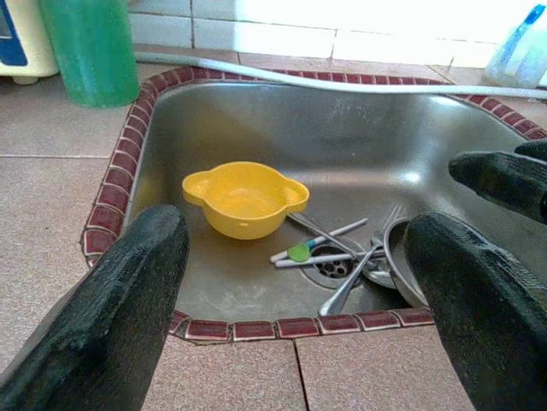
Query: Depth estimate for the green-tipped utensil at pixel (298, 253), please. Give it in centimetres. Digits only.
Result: 39.6
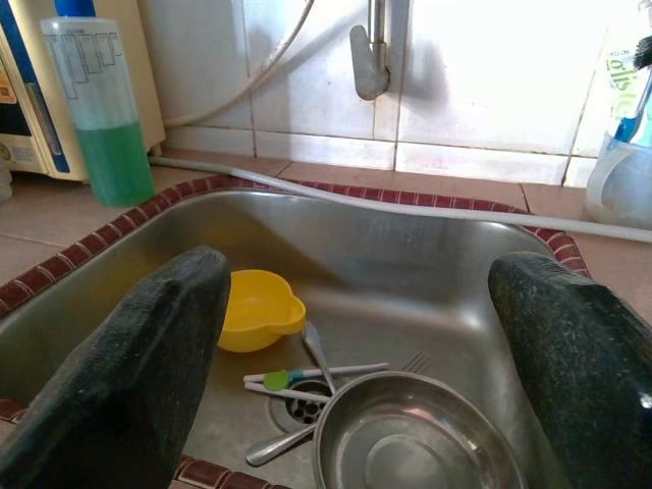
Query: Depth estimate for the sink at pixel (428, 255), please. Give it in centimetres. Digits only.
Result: 45.2
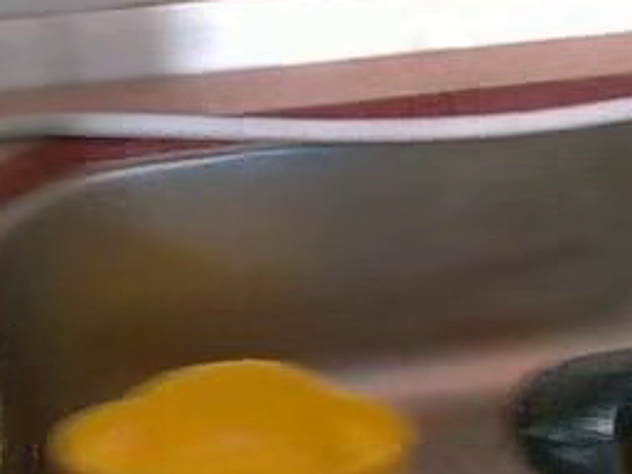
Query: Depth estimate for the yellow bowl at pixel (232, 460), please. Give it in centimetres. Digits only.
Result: 42.7
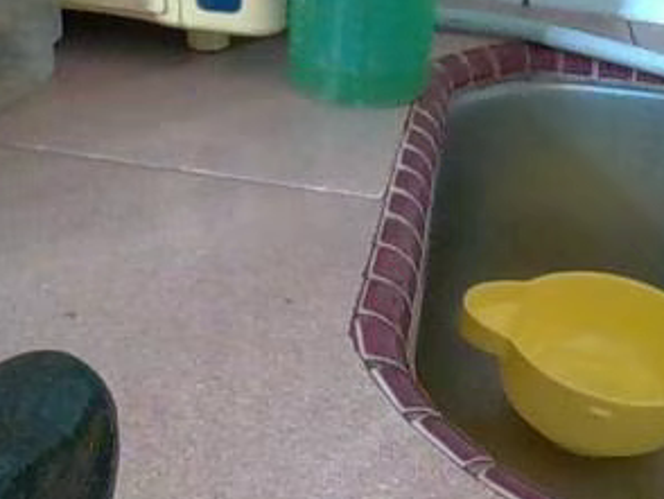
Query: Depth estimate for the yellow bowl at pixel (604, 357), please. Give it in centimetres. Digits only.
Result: 43.5
